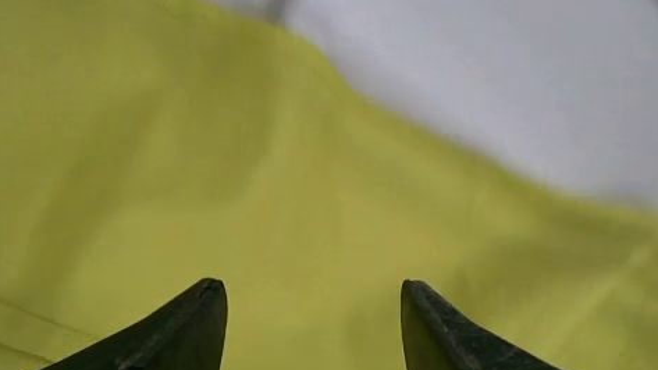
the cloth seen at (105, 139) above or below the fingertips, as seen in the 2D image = above
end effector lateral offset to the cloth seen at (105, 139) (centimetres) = left by 11
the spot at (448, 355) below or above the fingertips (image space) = below
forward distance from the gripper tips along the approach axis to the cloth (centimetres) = 12
